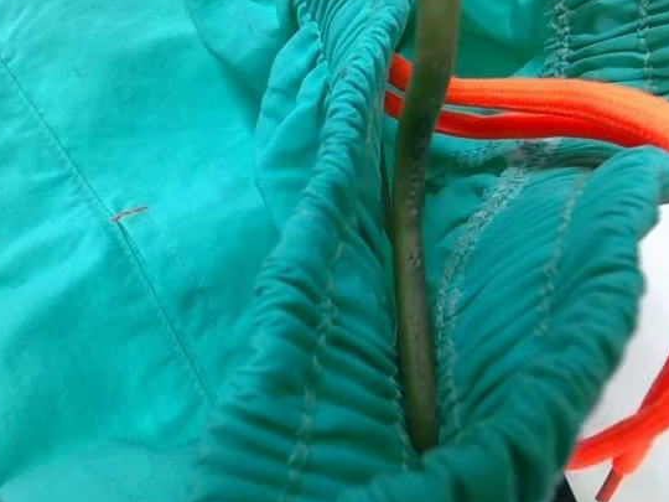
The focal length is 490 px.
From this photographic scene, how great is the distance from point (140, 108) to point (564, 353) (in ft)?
0.509

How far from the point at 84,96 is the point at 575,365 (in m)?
0.173

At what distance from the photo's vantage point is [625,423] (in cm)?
9.0

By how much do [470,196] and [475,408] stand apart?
4.0 centimetres

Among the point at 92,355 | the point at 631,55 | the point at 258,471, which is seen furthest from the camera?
the point at 92,355

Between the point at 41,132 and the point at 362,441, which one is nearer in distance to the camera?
the point at 362,441

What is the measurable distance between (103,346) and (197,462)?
0.256 ft

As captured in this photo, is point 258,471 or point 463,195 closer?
point 258,471

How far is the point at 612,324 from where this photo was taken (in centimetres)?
6.3

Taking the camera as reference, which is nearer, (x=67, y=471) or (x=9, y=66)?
(x=67, y=471)

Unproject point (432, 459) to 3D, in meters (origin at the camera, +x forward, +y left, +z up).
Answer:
(0.061, -0.013, -0.026)

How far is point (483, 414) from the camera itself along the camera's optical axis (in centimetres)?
6.9

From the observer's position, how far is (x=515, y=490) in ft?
0.172

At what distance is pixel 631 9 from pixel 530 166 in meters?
0.040

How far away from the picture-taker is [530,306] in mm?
72

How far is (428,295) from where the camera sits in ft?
0.269

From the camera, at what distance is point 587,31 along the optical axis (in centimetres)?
9.7

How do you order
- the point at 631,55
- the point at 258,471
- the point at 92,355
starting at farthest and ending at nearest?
the point at 92,355 → the point at 631,55 → the point at 258,471

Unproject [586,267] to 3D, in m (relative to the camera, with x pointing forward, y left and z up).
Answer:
(0.066, -0.035, -0.002)

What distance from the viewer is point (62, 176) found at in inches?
6.18

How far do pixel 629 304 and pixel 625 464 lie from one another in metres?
0.053

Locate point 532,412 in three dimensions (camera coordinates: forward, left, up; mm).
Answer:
(60, -25, -20)

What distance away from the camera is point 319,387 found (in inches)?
2.70
